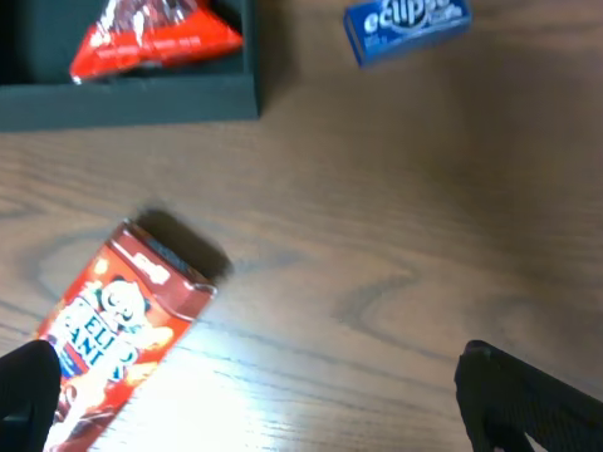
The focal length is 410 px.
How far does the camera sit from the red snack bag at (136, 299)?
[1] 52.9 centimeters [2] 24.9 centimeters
[2] 24.9 centimeters
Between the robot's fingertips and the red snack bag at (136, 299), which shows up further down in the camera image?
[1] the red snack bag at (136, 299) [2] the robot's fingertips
[2] the robot's fingertips
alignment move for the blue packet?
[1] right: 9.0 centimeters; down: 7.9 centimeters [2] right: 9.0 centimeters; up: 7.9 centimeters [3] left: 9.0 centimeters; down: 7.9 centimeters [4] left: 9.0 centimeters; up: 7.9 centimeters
[2] right: 9.0 centimeters; up: 7.9 centimeters
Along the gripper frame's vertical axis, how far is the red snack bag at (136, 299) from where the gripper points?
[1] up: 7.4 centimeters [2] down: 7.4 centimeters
[2] down: 7.4 centimeters
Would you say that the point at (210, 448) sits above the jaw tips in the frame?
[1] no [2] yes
[1] no
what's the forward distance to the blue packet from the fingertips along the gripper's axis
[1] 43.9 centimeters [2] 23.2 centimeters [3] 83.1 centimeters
[2] 23.2 centimeters
